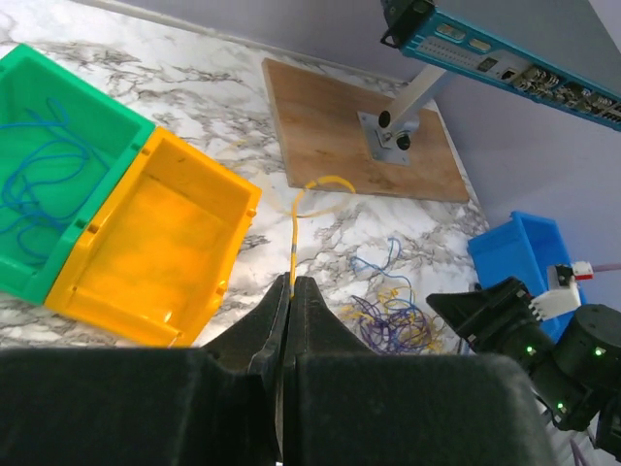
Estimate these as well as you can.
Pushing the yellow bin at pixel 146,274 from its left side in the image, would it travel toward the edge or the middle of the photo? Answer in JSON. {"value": "the middle"}
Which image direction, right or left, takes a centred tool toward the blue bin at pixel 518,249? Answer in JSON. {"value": "right"}
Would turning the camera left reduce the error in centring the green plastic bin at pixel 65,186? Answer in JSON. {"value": "yes"}
